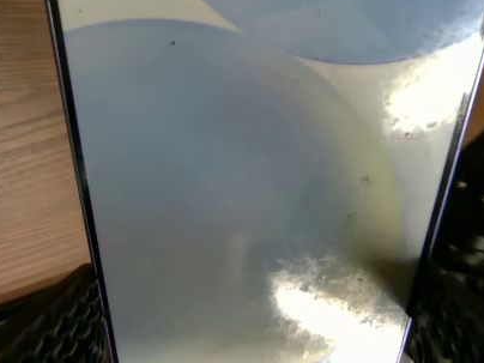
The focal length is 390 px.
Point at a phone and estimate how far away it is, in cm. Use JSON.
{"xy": [270, 53], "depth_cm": 7.1}
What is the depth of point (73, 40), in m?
0.070
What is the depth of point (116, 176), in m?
0.080
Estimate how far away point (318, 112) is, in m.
0.076
